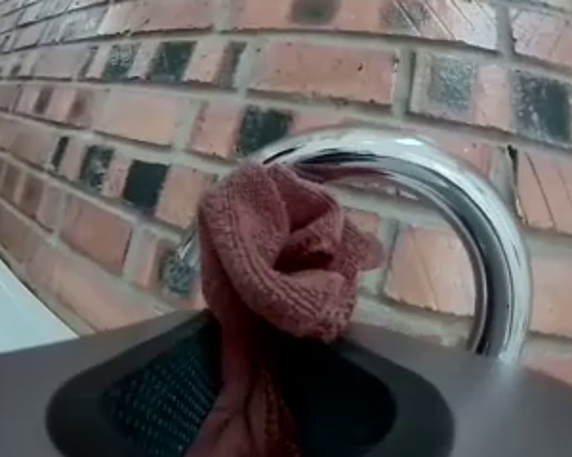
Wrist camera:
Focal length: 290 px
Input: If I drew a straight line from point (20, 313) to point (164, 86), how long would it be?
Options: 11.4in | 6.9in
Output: 11.4in
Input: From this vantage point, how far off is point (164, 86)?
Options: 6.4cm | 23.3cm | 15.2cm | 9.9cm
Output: 23.3cm
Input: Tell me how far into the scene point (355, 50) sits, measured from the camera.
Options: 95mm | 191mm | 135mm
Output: 191mm
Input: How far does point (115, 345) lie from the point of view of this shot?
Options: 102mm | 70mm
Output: 70mm
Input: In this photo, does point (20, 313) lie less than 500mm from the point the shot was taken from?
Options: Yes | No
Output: Yes
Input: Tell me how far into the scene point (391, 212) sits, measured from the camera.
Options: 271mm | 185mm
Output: 185mm
